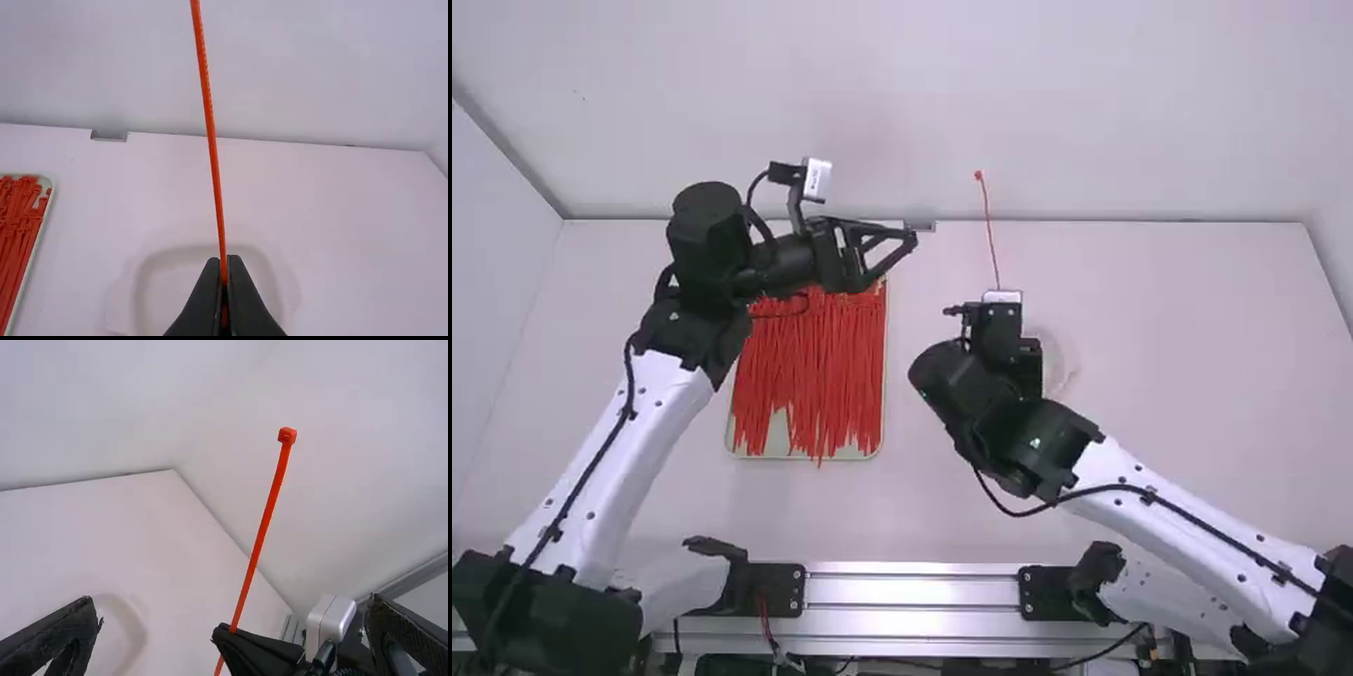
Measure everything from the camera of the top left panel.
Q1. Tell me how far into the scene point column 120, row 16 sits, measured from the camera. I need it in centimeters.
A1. ~41.4 centimeters.

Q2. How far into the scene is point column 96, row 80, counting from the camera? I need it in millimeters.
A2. ~479 millimeters.

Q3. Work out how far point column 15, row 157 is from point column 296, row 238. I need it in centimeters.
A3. ~48.5 centimeters.

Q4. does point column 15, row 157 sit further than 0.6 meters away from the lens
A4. No.

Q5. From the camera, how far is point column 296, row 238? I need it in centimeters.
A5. ~46.0 centimeters.

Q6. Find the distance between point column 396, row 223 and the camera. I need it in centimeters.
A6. ~53.4 centimeters.

